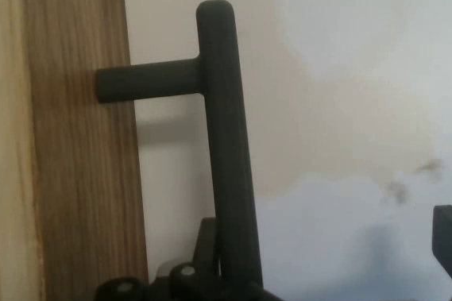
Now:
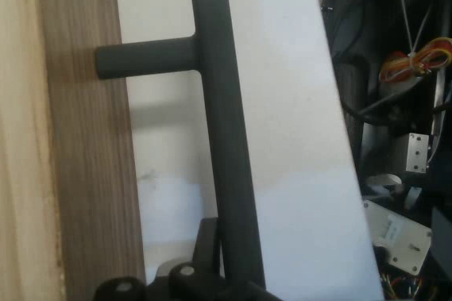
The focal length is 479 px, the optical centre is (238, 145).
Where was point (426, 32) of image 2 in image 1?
out of view
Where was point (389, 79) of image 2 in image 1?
out of view
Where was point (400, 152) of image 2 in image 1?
out of view
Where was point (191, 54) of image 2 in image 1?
moved
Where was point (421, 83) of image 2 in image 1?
out of view
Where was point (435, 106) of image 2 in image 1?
out of view
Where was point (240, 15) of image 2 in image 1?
out of view
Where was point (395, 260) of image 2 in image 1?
out of view
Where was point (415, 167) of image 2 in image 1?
out of view
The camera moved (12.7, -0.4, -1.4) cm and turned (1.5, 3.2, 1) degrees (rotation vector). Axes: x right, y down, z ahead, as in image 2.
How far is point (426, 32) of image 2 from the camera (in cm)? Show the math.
In image 1: out of view, so can't triangulate
Depth ≈ 53.3 cm
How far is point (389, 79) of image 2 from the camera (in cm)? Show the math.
In image 1: out of view, so can't triangulate
Depth ≈ 57.6 cm
